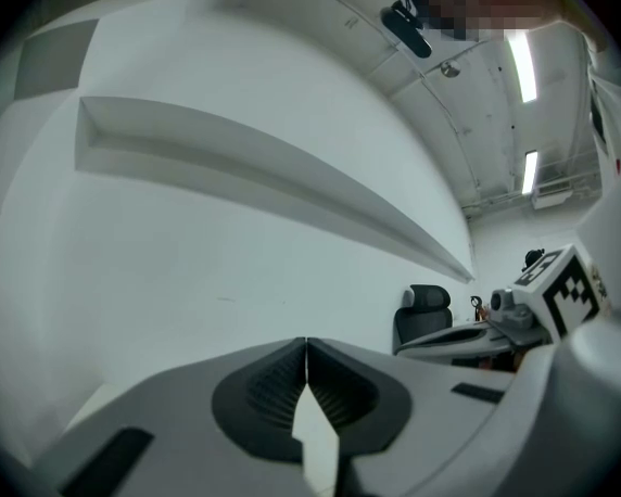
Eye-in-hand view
* **depth reading for the spot at pixel (397, 188) (mm):** 779
* **camera distance difference the spot at pixel (258, 298) vs the spot at pixel (370, 357) (mm):** 392
* **straight-line distance the spot at pixel (243, 276) to the spot at pixel (370, 357) (mm):** 442
